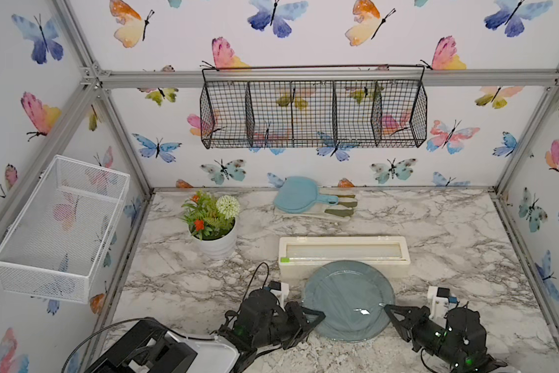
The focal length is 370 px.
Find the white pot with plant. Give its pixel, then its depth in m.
(211, 223), 0.949 m
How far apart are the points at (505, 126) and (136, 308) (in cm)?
114.1
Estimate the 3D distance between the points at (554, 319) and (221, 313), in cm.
88.3
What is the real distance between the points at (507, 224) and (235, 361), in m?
0.959
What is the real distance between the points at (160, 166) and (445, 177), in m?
0.934
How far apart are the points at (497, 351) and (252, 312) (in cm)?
61.2
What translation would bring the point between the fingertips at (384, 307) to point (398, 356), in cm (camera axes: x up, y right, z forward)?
-12.2, 3.7, 2.7
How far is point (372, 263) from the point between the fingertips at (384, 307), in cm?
13.7
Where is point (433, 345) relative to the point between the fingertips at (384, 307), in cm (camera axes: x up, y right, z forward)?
-5.0, 7.4, -11.3
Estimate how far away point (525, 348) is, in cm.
90.0
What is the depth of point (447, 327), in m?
0.693
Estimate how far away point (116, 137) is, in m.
1.066
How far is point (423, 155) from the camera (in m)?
1.175
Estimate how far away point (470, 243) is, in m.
1.099
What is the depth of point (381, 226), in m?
1.140
